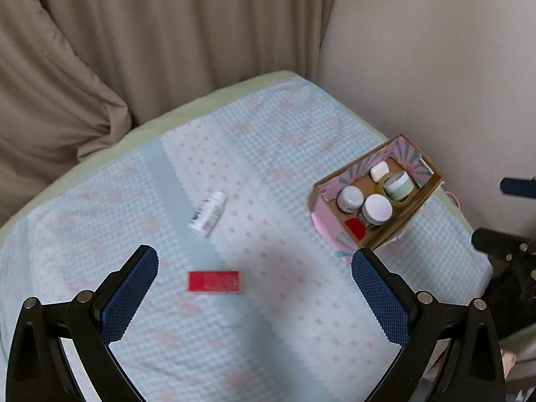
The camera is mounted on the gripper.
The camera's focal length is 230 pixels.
**If I nudge the bottle at (206,218) closer to the white-lidded jar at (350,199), which way does it travel in the photo, left or right?**
Right

**With pixel x growing to the right, is the x of the white-lidded jar minus the x of the bottle at (206,218) positive or negative?**
Positive

